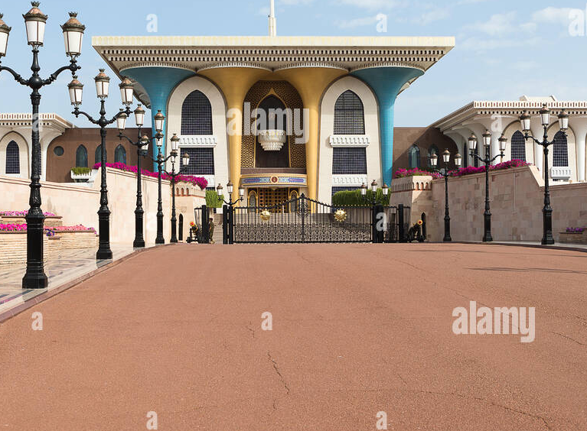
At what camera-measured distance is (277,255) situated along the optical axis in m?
20.7

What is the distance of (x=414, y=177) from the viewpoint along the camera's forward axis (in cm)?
4109

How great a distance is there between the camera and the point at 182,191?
42.1 meters

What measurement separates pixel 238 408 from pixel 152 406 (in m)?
0.65

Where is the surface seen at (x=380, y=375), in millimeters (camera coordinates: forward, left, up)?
(5913, -761, -1397)

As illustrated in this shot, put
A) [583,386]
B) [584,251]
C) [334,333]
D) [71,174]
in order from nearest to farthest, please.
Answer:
[583,386] → [334,333] → [584,251] → [71,174]

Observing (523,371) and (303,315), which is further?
(303,315)

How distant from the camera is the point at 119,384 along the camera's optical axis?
18.5 feet

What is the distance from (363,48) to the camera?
53081 millimetres

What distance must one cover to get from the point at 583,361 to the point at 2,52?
10.4 meters

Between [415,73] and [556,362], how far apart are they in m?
51.9

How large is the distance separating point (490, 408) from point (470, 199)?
32.9 m

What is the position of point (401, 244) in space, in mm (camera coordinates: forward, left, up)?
(27672, -4488, -1163)

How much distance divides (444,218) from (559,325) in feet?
104

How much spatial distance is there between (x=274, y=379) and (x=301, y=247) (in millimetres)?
20413

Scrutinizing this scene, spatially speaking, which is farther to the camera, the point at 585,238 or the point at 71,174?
the point at 71,174

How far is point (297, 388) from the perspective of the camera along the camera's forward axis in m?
5.54

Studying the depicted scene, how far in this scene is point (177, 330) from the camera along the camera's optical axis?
7.99 meters

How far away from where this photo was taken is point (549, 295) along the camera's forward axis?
10.7m

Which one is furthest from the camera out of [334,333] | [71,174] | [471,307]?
[71,174]

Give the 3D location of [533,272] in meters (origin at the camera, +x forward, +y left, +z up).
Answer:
(14.18, -5.06, -1.18)

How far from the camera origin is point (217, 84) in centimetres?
5569
